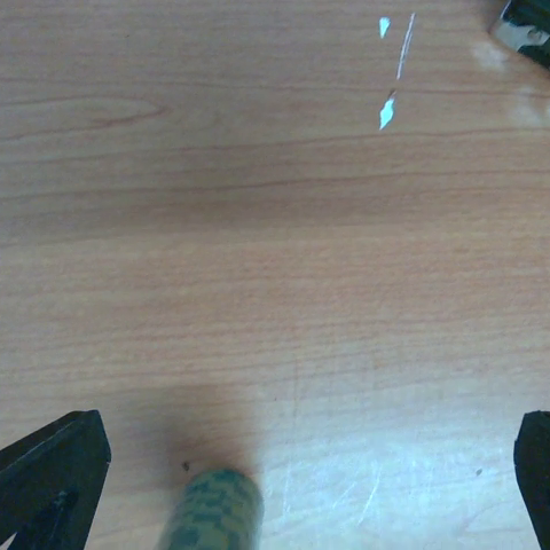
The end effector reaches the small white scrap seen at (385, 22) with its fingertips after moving 0.033 meters to the right, 0.091 meters up and 0.157 meters forward.
